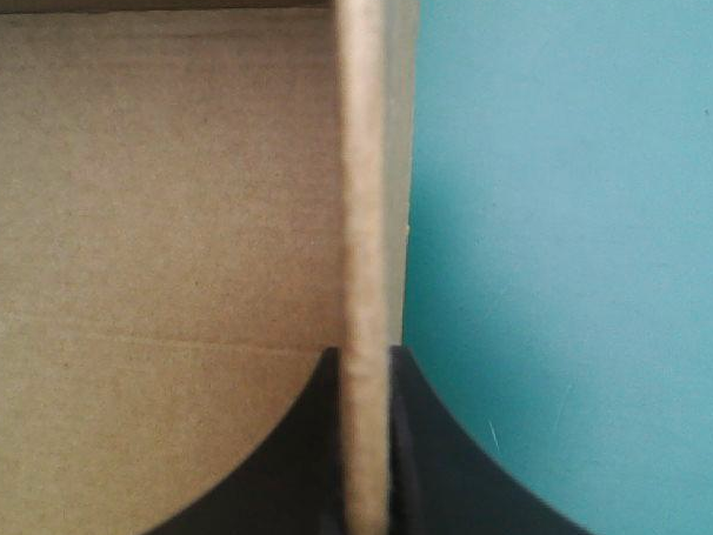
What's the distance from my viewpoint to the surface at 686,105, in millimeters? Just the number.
236
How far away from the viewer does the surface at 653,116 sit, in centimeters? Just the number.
24
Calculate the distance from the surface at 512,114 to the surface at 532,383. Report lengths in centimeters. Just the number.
11
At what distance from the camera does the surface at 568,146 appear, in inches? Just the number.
9
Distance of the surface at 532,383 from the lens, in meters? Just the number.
0.23
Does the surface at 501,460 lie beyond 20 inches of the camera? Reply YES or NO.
NO
